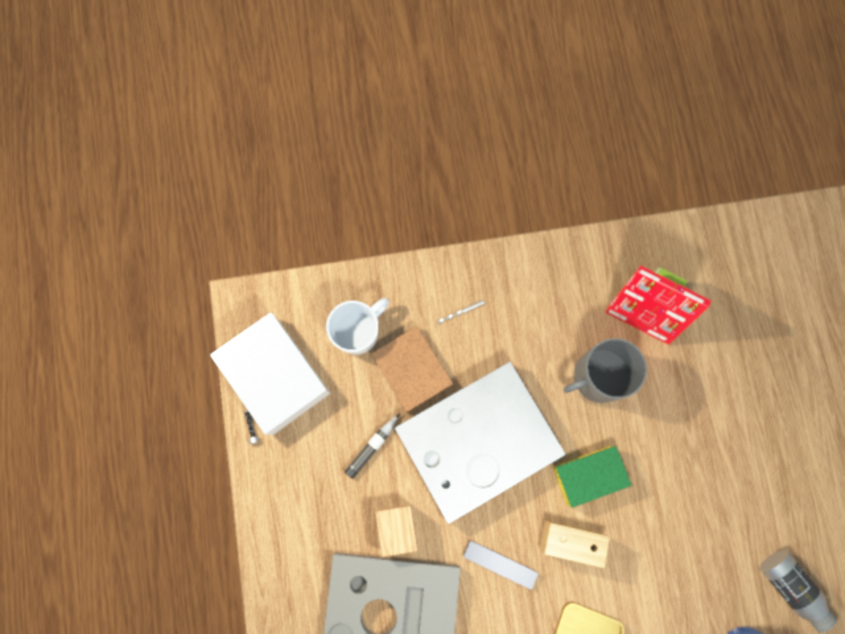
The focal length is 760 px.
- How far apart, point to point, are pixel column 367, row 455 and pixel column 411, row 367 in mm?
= 137
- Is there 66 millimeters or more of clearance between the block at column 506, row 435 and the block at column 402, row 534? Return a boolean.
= false
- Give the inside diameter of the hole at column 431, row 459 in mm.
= 24
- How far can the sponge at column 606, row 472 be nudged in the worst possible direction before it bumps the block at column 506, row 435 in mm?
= 9
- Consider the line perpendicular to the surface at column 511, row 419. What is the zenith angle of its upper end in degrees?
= 0
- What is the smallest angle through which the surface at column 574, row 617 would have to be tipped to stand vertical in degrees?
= 90
